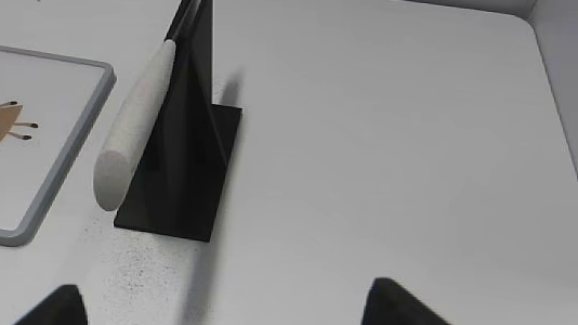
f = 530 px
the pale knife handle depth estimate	11 inches
